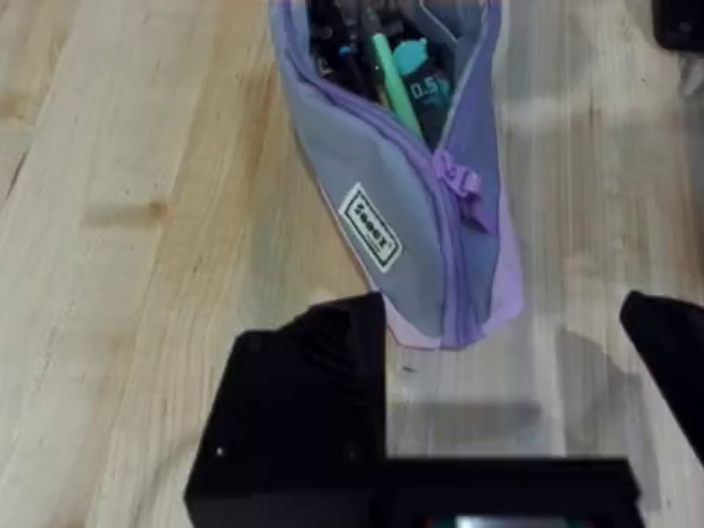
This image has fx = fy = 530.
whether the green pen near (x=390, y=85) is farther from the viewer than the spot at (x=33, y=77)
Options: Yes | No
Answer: No
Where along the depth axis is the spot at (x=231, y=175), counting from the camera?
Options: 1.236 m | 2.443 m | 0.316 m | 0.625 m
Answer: 0.316 m
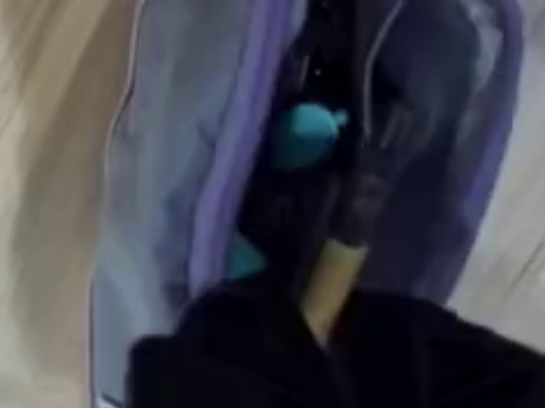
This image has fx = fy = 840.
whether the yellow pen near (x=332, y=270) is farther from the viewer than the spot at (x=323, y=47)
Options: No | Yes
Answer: No
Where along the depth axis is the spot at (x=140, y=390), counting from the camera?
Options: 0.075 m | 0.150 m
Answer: 0.150 m
